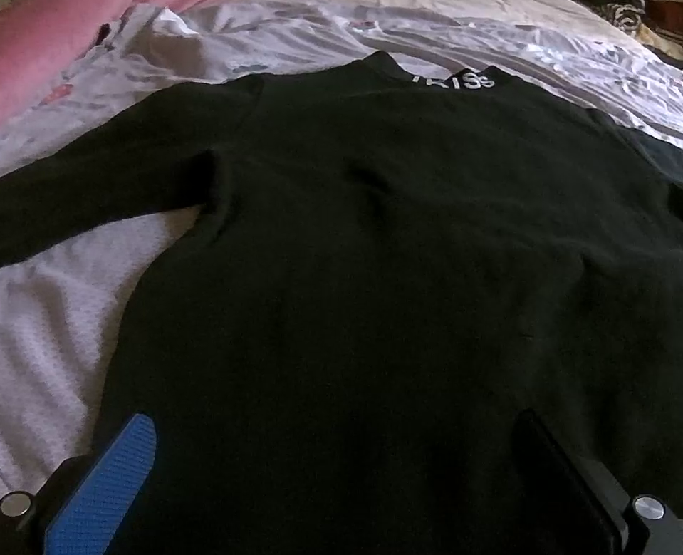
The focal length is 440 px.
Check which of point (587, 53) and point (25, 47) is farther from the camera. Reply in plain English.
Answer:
Comparing how far point (587, 53) and point (25, 47) are from the camera, the farther is point (587, 53).
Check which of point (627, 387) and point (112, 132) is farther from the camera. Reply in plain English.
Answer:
Comparing how far point (627, 387) and point (112, 132) are from the camera, the farther is point (112, 132).
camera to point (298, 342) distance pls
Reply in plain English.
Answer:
The distance from the camera to point (298, 342) comes out to 19.4cm.
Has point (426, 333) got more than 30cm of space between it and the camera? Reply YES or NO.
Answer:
NO
